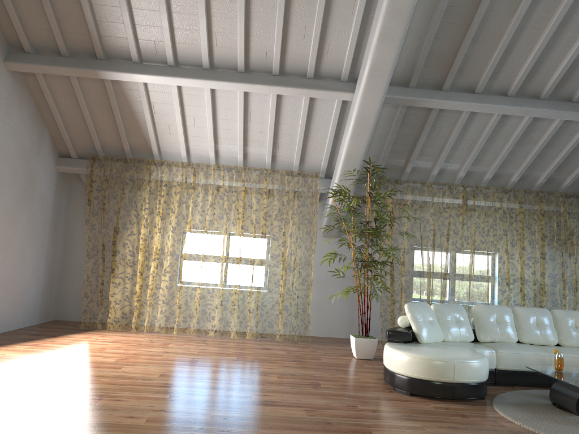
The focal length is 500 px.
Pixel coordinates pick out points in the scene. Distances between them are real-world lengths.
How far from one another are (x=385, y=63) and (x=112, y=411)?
165 inches

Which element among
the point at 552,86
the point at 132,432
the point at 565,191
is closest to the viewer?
the point at 132,432

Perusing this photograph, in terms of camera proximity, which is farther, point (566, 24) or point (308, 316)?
point (308, 316)

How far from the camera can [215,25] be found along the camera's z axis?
571 centimetres

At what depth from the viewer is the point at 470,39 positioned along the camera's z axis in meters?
5.67

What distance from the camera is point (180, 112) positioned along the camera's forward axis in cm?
681

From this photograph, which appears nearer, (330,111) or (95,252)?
(330,111)

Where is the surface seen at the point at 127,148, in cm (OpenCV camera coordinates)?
(-242, -102, 749)

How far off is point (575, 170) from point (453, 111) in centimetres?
247

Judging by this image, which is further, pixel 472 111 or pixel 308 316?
pixel 308 316

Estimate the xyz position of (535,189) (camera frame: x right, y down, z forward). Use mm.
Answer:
(3907, -445, 7974)

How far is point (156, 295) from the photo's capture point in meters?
15.6

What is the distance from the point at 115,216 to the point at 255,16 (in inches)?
482

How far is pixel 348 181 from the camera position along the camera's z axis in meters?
7.12

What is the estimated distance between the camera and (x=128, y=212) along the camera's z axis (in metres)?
16.3

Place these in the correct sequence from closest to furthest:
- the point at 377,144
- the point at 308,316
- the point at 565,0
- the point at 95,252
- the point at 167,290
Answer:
the point at 565,0 < the point at 377,144 < the point at 308,316 < the point at 167,290 < the point at 95,252

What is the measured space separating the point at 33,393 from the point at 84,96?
4.28 meters

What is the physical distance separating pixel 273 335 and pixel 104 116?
8.49m

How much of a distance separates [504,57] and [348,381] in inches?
163

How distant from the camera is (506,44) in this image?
18.7ft

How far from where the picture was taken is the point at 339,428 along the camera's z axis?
3335mm

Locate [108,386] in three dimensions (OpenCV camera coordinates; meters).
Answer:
(-1.46, 1.36, 4.03)

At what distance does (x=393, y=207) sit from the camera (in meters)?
13.3
